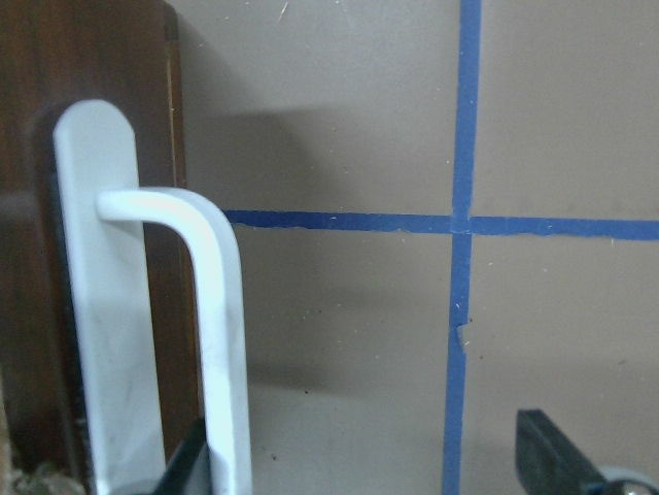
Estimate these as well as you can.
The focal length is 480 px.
Input: Is the white handle at (104, 203) less than 20 centimeters from the gripper's fingertips?
Output: Yes
